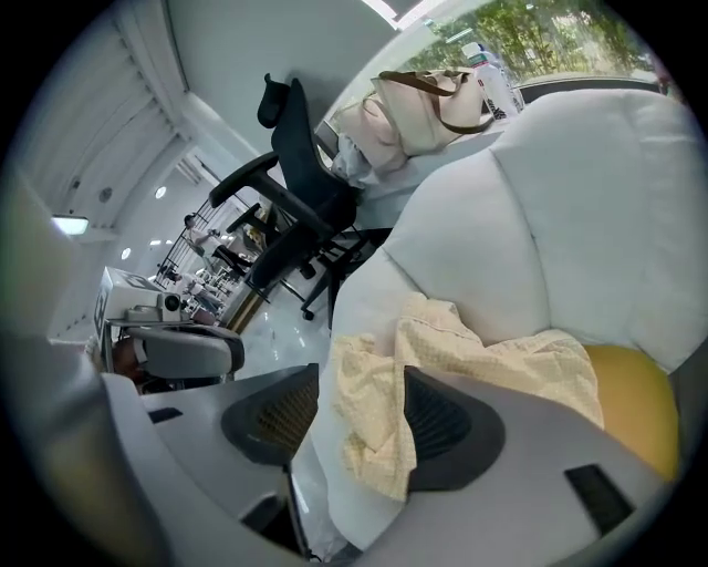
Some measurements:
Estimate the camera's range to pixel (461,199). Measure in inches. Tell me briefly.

Relative to the camera, pixel (461,199) sits at a depth of 8.3 in.

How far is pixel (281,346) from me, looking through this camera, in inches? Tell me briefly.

Pixel (281,346) lies at roughly 52.2 in from the camera.

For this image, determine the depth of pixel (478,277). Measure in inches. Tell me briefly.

The estimated depth of pixel (478,277) from the camera is 7.9 in.

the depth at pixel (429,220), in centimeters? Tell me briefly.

The z-distance from the camera to pixel (429,220) is 24.5 cm.

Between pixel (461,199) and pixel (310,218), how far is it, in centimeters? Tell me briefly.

Pixel (461,199) lies at a distance from pixel (310,218) of about 44.5 cm.

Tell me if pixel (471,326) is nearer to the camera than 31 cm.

yes

